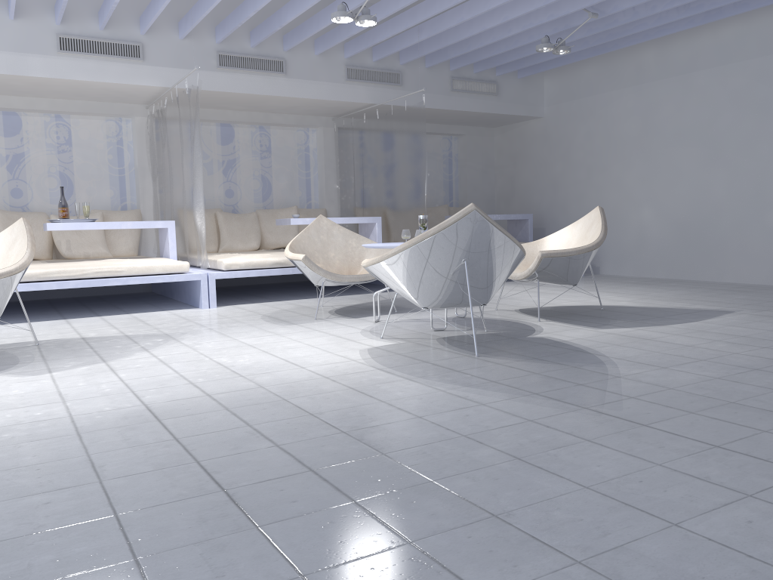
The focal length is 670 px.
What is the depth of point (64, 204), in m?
5.87
